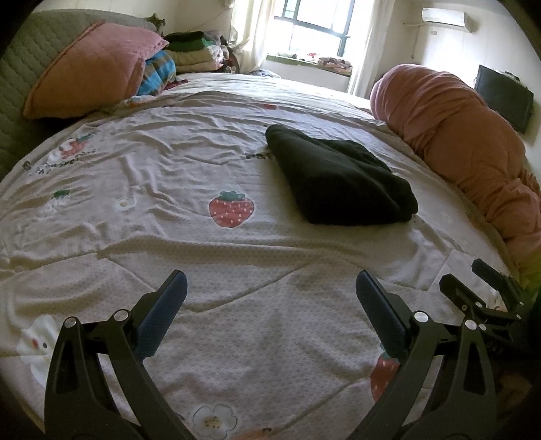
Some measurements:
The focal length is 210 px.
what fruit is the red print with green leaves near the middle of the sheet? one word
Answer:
Strawberry
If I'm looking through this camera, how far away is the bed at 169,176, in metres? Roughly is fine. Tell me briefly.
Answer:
Approximately 0.29m.
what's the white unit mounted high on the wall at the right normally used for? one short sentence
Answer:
It is an air conditioner, used to cool the room.
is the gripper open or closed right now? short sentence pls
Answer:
The gripper is open.
